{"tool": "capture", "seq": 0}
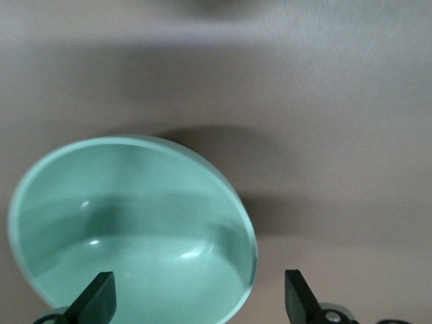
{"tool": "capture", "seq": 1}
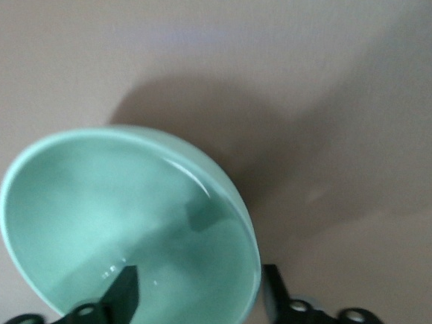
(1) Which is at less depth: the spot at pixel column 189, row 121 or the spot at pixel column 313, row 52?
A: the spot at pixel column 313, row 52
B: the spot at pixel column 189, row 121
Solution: A: the spot at pixel column 313, row 52
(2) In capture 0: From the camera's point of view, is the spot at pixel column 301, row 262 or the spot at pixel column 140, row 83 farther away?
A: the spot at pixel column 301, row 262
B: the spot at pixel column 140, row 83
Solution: A: the spot at pixel column 301, row 262
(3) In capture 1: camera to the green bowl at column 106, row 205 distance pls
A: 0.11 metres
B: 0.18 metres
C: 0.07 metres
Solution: B: 0.18 metres
